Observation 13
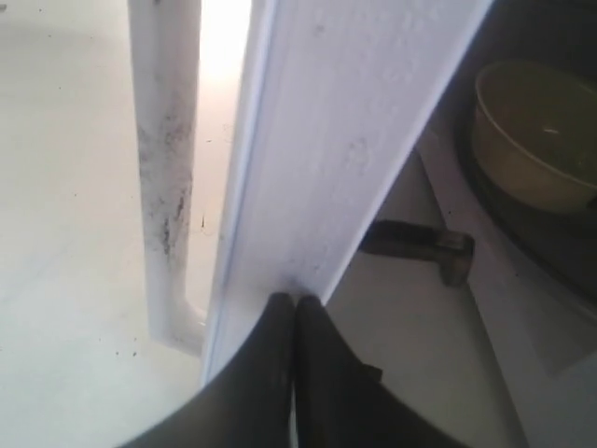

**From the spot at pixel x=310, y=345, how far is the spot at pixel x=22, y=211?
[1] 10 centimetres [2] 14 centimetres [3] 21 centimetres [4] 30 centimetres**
4

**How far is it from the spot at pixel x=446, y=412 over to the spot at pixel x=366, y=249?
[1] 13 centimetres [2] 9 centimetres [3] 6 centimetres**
1

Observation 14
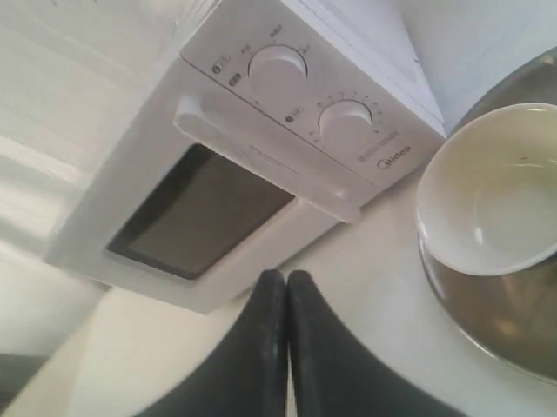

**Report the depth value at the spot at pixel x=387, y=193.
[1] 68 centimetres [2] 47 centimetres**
2

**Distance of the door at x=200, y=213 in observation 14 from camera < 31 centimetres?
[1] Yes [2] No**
2

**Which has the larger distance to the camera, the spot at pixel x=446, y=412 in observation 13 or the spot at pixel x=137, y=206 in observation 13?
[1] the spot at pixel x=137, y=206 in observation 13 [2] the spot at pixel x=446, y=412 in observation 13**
1

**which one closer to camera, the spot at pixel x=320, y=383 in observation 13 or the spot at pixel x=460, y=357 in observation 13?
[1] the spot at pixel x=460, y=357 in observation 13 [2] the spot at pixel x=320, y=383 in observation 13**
2

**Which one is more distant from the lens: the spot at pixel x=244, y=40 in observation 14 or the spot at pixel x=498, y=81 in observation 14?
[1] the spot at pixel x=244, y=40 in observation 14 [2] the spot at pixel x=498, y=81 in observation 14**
2

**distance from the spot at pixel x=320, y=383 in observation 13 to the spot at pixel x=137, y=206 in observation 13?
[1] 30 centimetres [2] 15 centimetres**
1

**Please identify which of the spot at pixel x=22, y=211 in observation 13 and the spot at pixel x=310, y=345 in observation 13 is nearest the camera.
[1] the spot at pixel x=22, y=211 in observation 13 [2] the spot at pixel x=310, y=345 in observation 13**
2

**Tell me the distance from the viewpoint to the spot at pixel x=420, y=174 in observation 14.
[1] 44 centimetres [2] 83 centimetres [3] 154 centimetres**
1

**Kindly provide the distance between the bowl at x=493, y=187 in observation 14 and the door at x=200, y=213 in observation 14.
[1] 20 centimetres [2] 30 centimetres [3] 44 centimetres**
2

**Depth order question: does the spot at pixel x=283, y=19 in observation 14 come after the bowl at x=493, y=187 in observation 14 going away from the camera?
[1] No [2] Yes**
1

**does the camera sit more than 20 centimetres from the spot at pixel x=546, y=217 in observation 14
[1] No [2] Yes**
2

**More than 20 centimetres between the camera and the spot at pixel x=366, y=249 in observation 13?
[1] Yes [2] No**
1

